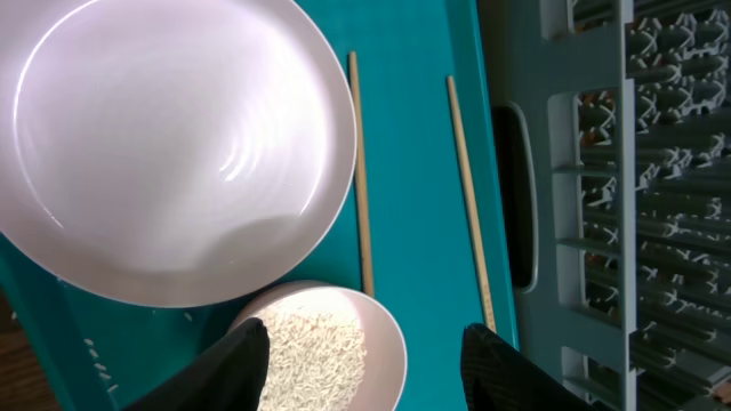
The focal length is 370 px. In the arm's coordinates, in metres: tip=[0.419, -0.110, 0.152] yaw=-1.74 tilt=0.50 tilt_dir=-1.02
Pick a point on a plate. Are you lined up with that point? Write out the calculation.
Plate: at (178, 119)
Going straight down, the gripper lands at: (272, 229)
Gap right in the picture: about -0.050 m
Gap up in the picture: about 0.067 m
Picture right, in the arm's axes = (cos(yaw), sin(yaw)) = (cos(-1.74), sin(-1.74)) = (-0.168, -0.986)
Picture up, in the arm's axes = (-sin(yaw), cos(yaw)) = (0.986, -0.168)
Move = gap right * picture right + gap up * picture up = -0.050 * (-0.168, -0.986) + 0.067 * (0.986, -0.168) = (0.074, 0.038) m
Target = tip + move = (0.419, -0.110) + (0.074, 0.038) = (0.493, -0.072) m
Distance to move = sqrt(0.074^2 + 0.038^2) = 0.083 m
Lined up (within 0.02 m)? 0.083 >= 0.02, so no
